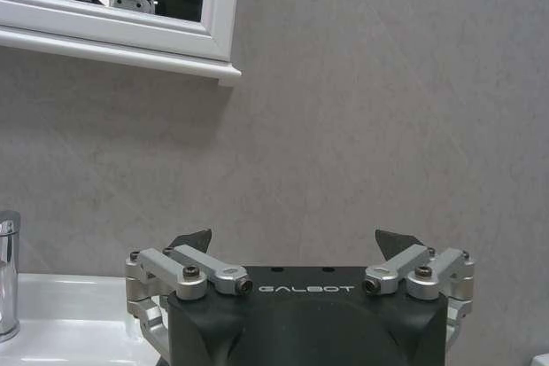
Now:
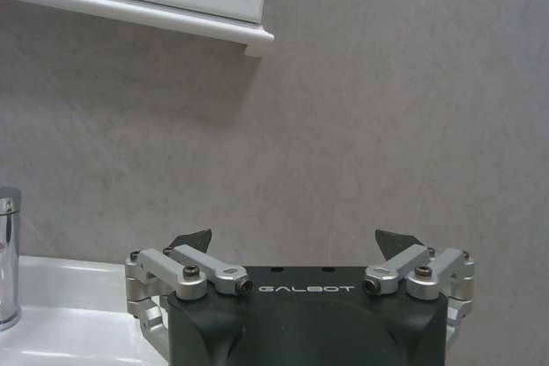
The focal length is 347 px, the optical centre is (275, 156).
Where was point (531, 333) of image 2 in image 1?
[485, 322]
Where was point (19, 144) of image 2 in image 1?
[16, 172]
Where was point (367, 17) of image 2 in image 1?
[324, 49]
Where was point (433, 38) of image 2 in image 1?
[383, 65]
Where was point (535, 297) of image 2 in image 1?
[486, 289]
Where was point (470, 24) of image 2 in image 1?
[414, 52]
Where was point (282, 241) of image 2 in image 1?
[258, 249]
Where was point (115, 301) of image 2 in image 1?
[107, 311]
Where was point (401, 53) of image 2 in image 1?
[356, 79]
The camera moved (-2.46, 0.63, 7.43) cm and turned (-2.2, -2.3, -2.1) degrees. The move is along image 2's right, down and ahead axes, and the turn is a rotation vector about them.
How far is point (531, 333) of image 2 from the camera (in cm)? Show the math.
In image 1: (485, 322)
Lens distortion: small
With the camera's turn undone = (485, 322) rotated by (2.2, 2.3, 2.1) degrees = (494, 318)
Disparity in x = 494 - 531 = -37 px
Pixels from centre = 494 - 275 = 219 px
Depth = (focal length × move right - pixels from centre × move ahead) / disparity = (347 × (-2.46) - 219 × 7.43) / (-37) = (-853.62 - 1627.17) / (-37) = -2480.79 / (-37) = 67.0 cm
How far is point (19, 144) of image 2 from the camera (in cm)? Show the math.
In image 1: (16, 172)
Lens distortion: small
With the camera's turn undone = (16, 172) rotated by (2.2, 2.3, 2.1) degrees = (37, 149)
Disparity in x = 37 - 19 = 18 px
Pixels from centre = 37 - 275 = -238 px
Depth = (focal length × move right - pixels from centre × move ahead) / disparity = (347 × (-2.46) - (-238) × 7.43) / 18 = (-853.62 - (-1768.34)) / 18 = 914.72 / 18 = 50.8 cm
